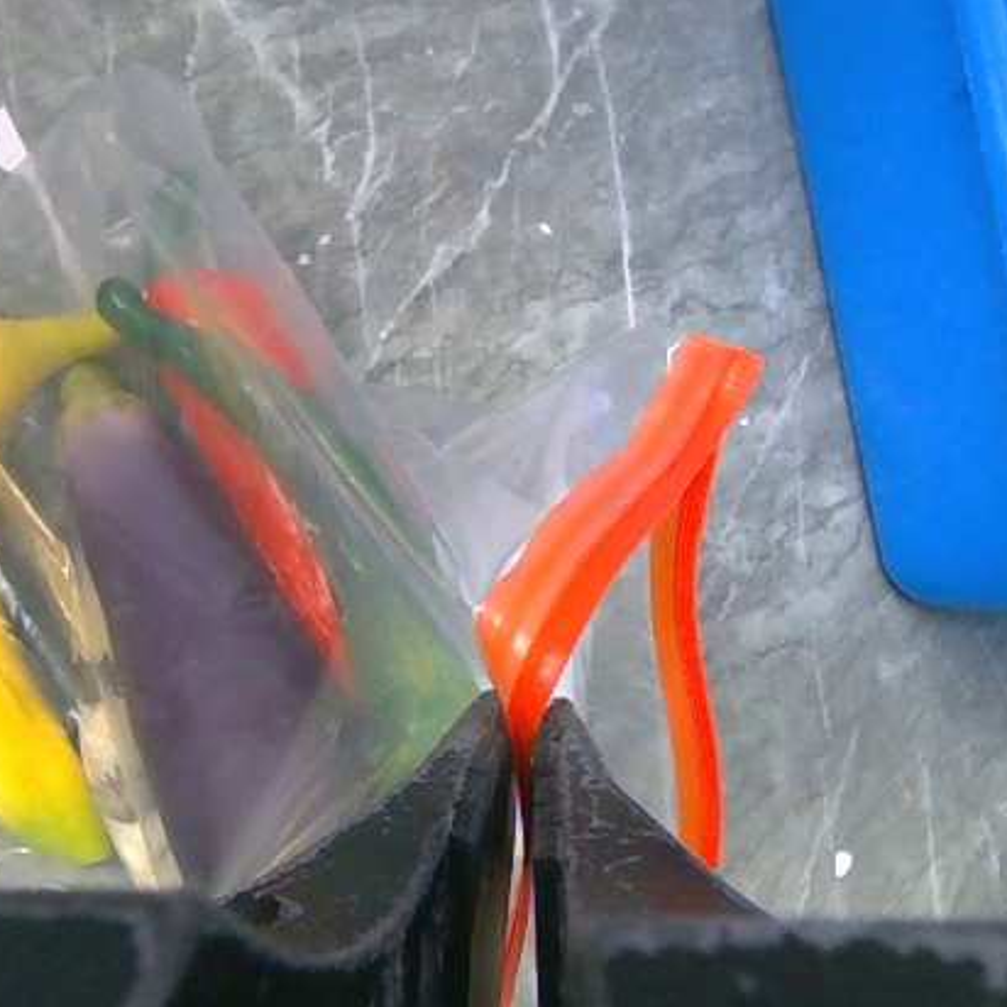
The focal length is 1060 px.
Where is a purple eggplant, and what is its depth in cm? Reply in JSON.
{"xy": [221, 666], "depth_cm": 28.5}
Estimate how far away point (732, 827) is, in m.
0.403
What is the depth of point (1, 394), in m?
0.280
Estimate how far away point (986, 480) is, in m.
0.371
